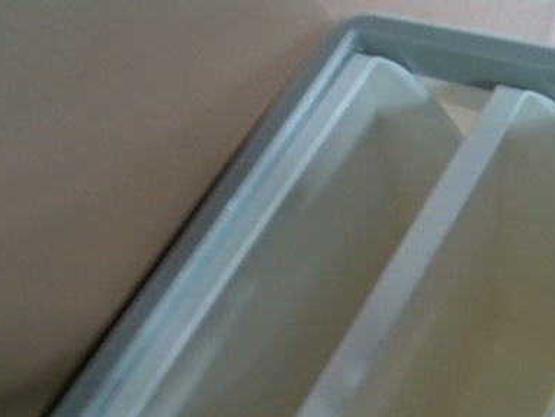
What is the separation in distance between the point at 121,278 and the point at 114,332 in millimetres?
21

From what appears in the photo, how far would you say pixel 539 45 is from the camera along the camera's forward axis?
218mm

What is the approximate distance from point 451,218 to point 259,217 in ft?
0.238

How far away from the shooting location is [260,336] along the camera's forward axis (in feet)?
0.819

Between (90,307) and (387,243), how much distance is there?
17.4 centimetres

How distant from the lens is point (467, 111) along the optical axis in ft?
0.811

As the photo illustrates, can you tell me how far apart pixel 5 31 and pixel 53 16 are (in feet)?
0.047

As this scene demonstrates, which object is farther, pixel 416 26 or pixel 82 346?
pixel 416 26

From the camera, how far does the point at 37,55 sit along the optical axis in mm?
155

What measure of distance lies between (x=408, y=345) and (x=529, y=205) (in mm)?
102

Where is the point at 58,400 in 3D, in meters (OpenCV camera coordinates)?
(-0.084, 0.073, 0.208)

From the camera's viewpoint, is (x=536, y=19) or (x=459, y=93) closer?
(x=459, y=93)

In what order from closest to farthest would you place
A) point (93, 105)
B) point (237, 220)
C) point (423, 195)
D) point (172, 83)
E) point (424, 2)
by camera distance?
point (93, 105)
point (172, 83)
point (237, 220)
point (423, 195)
point (424, 2)

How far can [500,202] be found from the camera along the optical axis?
25.2cm

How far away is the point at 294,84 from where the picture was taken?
0.252 meters

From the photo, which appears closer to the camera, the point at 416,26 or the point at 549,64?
the point at 549,64

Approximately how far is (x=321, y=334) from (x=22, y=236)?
0.172 meters

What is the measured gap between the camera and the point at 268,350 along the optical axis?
260 mm

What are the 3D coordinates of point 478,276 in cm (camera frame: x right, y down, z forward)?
(9.9, 3.4, 27.7)

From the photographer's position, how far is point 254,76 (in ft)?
0.769

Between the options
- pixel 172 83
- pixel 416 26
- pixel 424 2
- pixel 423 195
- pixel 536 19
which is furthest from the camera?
pixel 536 19

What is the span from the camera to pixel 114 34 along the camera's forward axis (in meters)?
0.172

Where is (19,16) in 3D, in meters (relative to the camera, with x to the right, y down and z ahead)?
(-0.067, -0.049, 0.147)
